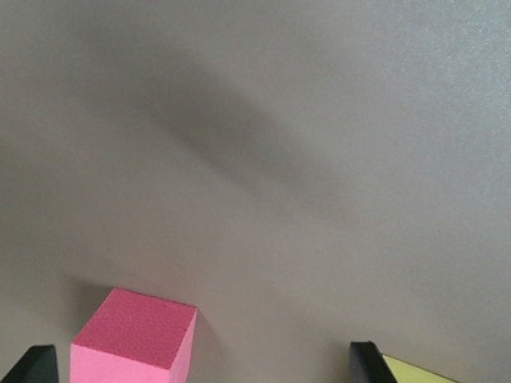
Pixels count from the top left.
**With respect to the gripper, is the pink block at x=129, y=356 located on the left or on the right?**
In the photo, the pink block at x=129, y=356 is found to the left of the gripper.

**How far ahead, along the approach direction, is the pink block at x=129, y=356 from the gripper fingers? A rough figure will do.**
The gripper's remaining advance to be level with the pink block at x=129, y=356 is 10 cm.

